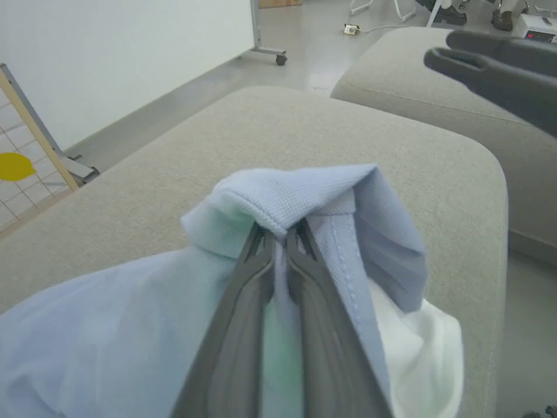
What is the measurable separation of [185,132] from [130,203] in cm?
18.3

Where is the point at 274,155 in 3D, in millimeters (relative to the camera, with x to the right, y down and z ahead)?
(-7, -81, 418)

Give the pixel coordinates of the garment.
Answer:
(306, 197)

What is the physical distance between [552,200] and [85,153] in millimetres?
1285

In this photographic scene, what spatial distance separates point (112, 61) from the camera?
90.4cm

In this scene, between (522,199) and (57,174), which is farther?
(57,174)

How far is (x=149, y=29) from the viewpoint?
38.57 inches

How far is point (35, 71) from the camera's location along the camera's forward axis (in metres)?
0.711

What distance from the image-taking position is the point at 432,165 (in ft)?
1.229

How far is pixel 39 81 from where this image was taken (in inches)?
28.30

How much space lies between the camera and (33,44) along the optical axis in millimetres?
696

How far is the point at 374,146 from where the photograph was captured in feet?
1.442

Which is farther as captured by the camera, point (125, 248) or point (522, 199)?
point (522, 199)

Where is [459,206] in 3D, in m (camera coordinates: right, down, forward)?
(0.228, -0.003, 0.361)

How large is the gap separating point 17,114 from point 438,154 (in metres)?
0.872

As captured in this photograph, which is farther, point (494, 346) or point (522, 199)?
point (522, 199)

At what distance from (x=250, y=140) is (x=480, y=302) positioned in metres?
0.363

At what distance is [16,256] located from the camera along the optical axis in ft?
0.946
